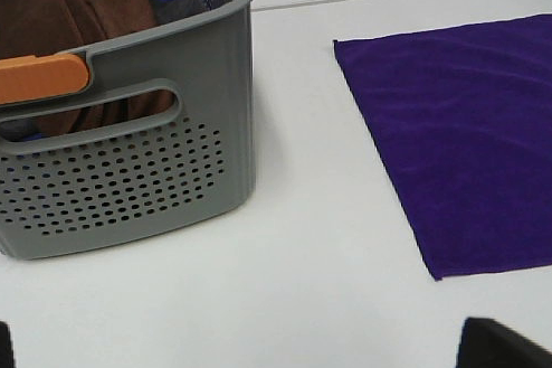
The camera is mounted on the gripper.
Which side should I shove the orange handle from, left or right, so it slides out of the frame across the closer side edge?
right

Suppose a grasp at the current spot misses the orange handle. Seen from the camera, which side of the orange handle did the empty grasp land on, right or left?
right

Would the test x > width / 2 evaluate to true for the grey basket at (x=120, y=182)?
no

